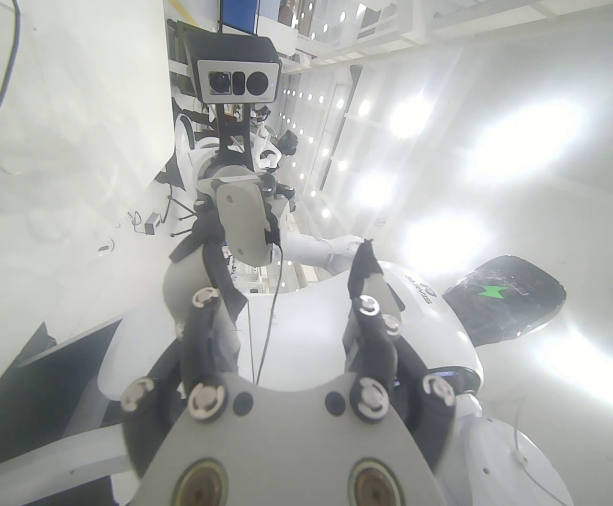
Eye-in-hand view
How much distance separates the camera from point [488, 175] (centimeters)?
223.8
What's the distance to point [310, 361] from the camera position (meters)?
0.353
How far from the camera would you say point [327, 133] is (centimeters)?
593.8
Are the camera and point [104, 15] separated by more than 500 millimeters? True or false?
False
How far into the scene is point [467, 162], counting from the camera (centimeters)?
242.1
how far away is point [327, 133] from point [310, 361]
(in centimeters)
662.1
